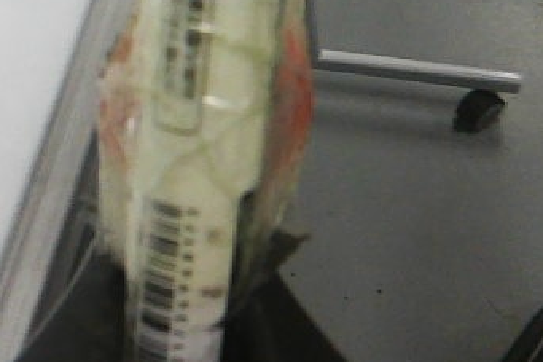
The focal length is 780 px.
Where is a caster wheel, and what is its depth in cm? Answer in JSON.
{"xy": [480, 109], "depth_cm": 113.2}
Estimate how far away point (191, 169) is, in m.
0.086
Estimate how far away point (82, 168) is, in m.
0.285
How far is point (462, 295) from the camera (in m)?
1.044
